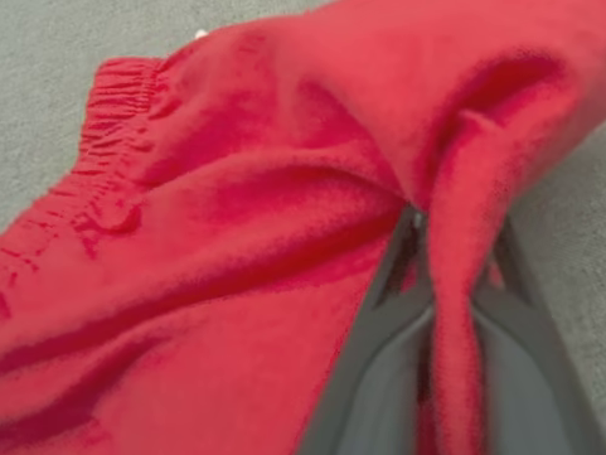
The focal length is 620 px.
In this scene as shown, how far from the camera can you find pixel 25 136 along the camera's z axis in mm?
266

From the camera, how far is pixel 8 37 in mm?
339

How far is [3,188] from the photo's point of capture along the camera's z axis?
0.826 feet

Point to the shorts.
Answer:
(229, 216)

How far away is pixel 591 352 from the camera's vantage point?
0.422 ft

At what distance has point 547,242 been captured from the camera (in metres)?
0.14

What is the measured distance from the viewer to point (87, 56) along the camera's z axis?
0.938ft
